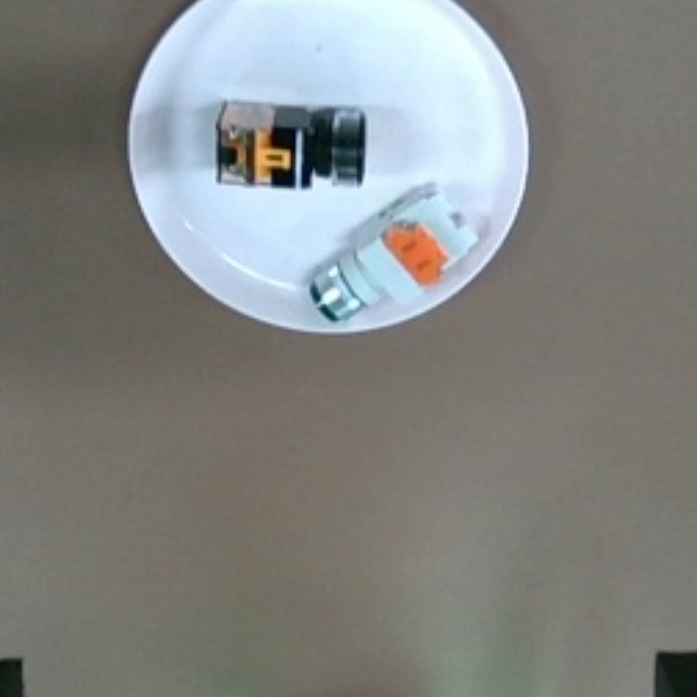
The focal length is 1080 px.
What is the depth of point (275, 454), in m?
0.596
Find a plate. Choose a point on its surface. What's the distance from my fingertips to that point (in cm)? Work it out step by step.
Where the fingertips would meet: pixel (339, 676), depth ~ 16.4 cm
Plate: pixel (302, 31), depth ~ 47.9 cm
Ahead = object depth - fingertip depth = 47.9 - 16.4 = 31.5 cm
Right of the fingertips ~ -3.7 cm
Down from the fingertips ~ -17.4 cm
Distance = sqrt(ahead**2 + right**2 + down**2) = sqrt(31.5**2 + (-3.7)**2 + (-17.4)**2) = 36.2 cm
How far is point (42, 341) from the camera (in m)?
0.558
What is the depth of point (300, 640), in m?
0.666
